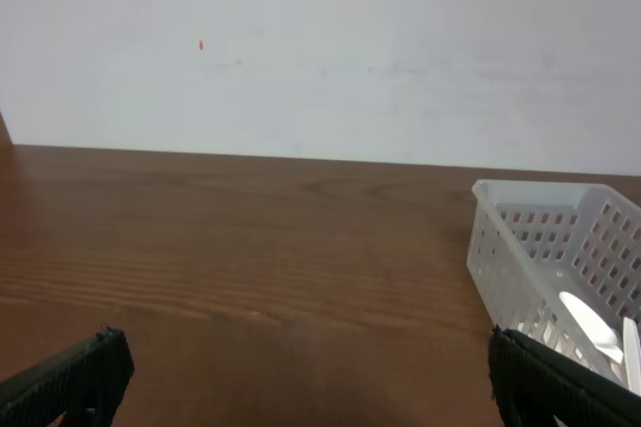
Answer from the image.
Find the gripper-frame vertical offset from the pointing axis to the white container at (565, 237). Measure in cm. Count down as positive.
11.7
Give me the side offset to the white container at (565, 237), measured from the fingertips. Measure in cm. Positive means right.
26.0
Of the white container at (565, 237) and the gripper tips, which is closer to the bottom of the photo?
the gripper tips
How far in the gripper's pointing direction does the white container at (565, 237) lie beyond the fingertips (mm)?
263
